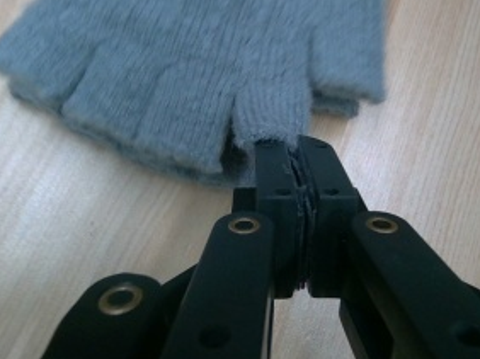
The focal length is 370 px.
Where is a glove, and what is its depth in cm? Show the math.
Location: (176, 60)
Edges: (9, 77), (382, 77)
Size in the image = 382 − 9 = 373 px
Actual size ≈ 12.3 cm
Distance from the camera = focal length × actual size / size in the image = 370 × 12.3 / 373 = 12.2 cm
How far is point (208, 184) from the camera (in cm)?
12.5
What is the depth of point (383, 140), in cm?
14.4
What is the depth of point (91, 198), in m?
0.123
